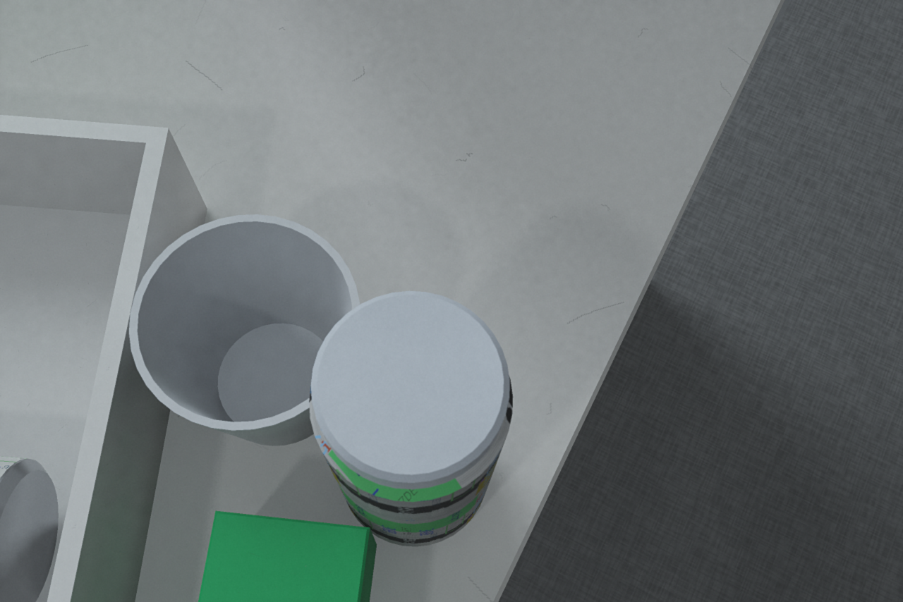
**Give an estimate of the distance between the surface at (750, 593) and the jar seen at (411, 414). Answer in a sentence.**
In the real scene, the surface at (750, 593) and the jar seen at (411, 414) are separated by 0.926 meters, point to point.

**How far is the cup seen at (240, 324) from the surface at (376, 99)? Answer in a sentence.**
The distance of the cup seen at (240, 324) from the surface at (376, 99) is about 0.141 meters.

**which is nearer, the surface at (750, 593) or the jar seen at (411, 414)
Answer in a sentence.**
Measured from the camera, the closer of the surface at (750, 593) and the jar seen at (411, 414) is the jar seen at (411, 414).

**How much further from the camera does the surface at (113, 238) appear to be than the surface at (123, 136)? Answer in a sentence.**
The surface at (113, 238) is farther from the camera than the surface at (123, 136) by 0.062 meters.

